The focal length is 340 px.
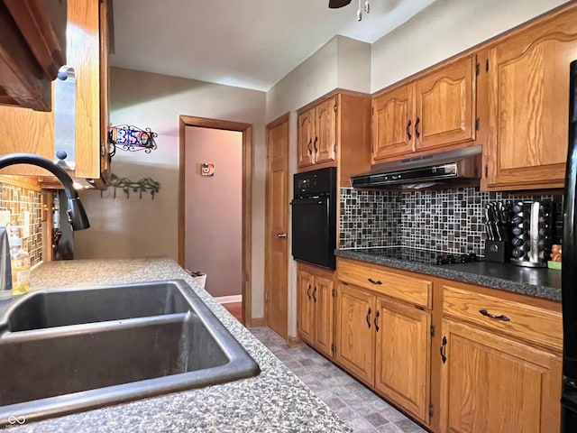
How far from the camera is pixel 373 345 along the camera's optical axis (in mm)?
2148

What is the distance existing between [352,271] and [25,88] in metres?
2.11

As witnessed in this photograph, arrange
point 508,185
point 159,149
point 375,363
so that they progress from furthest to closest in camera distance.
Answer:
point 159,149, point 375,363, point 508,185

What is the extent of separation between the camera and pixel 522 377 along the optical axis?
4.35 ft

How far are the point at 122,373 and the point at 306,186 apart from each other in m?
2.13

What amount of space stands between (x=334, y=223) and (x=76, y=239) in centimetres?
219

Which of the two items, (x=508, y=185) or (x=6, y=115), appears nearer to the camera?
(x=6, y=115)

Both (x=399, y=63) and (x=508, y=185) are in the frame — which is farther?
(x=399, y=63)

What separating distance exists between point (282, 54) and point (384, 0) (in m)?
0.98

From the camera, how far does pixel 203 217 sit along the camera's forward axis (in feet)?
14.6

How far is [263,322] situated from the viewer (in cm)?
363

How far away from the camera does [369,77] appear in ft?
8.57

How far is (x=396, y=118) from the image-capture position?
2400 millimetres

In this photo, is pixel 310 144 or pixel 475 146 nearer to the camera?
pixel 475 146

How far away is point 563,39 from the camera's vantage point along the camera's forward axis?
149 centimetres

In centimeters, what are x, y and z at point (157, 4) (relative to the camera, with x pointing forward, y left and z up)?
(212, 82, 132)

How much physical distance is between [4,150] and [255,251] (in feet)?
8.74

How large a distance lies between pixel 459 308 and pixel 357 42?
2021 mm

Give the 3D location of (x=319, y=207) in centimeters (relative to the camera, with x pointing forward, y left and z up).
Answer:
(262, -24, 7)

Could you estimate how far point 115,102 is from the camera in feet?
9.92

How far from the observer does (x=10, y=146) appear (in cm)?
107

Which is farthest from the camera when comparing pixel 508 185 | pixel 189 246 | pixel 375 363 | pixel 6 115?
pixel 189 246

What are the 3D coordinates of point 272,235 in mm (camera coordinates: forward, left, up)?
(3510, 163, -201)
